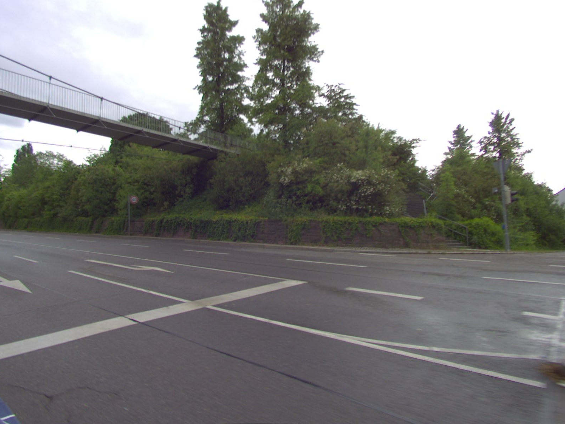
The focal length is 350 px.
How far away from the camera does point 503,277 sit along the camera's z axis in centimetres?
891

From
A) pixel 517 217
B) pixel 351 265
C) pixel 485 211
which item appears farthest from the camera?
pixel 517 217

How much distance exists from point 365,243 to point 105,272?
36.3 ft

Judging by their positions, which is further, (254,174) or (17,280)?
(254,174)

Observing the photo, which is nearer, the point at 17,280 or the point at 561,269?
the point at 17,280

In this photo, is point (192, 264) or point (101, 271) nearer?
point (101, 271)

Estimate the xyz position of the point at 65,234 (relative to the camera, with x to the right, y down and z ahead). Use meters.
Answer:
(-21.44, 2.16, 33.42)

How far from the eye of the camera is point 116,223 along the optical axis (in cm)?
2807

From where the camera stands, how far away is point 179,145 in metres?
23.4

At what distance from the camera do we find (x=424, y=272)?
9.87 meters

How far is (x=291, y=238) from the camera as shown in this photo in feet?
57.3

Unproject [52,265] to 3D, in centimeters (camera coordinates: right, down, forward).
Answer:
(-765, 173, 1123)

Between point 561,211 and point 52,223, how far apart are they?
51567mm

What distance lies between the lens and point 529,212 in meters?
32.5

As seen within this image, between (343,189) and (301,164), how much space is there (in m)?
3.49

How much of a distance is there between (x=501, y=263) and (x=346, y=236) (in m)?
6.37

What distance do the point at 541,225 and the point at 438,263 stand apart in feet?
94.4

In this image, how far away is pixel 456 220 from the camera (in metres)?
21.1

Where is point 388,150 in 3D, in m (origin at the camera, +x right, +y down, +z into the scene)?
(7.62, -4.31, 26.06)

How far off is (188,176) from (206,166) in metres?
2.04

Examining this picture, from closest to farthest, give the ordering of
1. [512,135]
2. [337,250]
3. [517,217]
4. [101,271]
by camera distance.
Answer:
[101,271] → [337,250] → [517,217] → [512,135]

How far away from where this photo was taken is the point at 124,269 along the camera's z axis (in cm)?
1057

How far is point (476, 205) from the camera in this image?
75.0 ft
